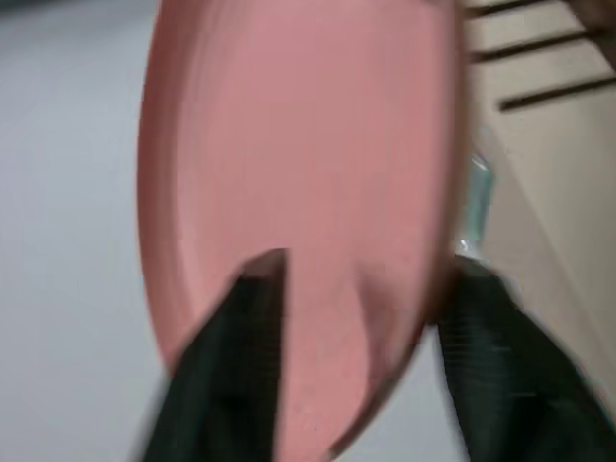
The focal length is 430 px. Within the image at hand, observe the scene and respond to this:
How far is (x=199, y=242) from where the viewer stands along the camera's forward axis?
0.225m

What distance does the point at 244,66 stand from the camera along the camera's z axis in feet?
0.638

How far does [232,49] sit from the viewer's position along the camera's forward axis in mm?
201

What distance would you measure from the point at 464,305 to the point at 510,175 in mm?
437

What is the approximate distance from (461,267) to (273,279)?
0.037 m

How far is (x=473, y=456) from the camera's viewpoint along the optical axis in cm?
7.4

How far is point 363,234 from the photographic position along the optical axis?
124mm

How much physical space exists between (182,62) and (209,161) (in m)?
0.056

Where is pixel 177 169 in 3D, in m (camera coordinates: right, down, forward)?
(-0.073, -0.034, 0.238)

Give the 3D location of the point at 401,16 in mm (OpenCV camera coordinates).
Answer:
(25, -58, 112)

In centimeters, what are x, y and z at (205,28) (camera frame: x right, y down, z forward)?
(-5.1, -10.1, 21.0)

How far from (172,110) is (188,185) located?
0.043 metres

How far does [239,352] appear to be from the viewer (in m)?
0.070

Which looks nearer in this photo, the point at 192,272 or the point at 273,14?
the point at 273,14

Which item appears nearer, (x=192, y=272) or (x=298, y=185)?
(x=298, y=185)

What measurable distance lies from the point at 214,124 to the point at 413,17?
5.07 inches

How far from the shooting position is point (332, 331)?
13.0 cm

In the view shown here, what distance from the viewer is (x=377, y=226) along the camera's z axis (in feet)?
0.392

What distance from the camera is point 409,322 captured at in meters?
0.083

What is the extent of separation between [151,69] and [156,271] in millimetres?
109

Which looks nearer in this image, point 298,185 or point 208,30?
point 298,185
